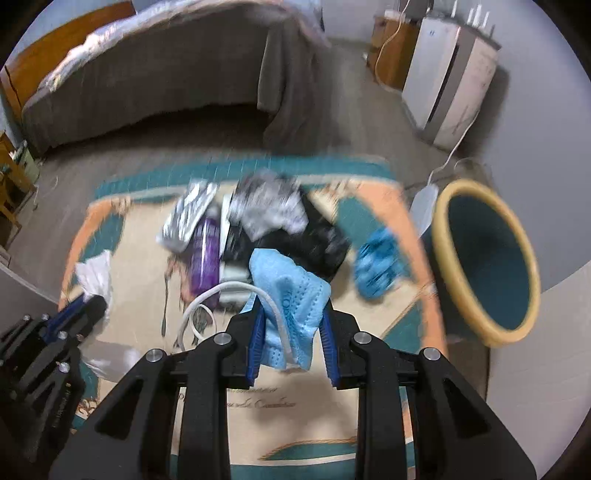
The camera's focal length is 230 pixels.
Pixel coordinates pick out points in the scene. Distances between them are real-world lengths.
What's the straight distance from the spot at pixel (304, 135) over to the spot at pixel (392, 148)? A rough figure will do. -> 33 centimeters
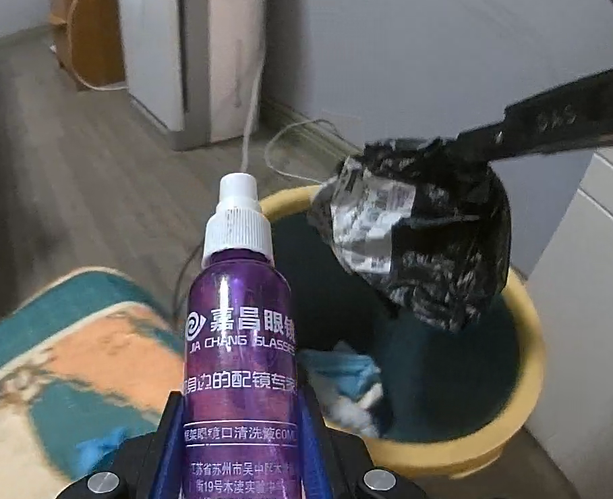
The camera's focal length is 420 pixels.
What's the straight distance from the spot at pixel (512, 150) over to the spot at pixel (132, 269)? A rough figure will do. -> 60 centimeters
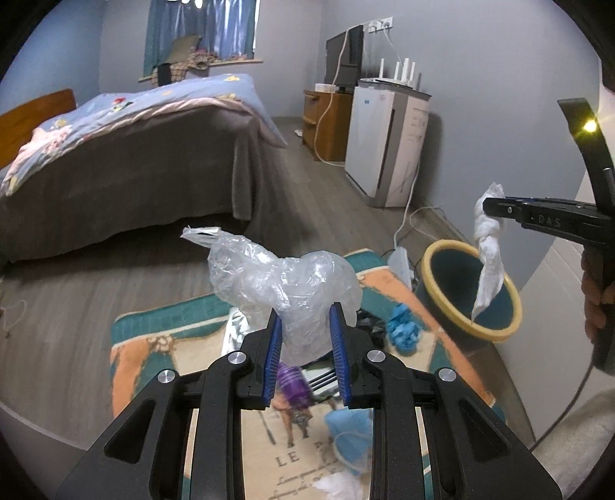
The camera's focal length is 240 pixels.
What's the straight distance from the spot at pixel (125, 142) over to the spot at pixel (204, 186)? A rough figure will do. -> 32 centimeters
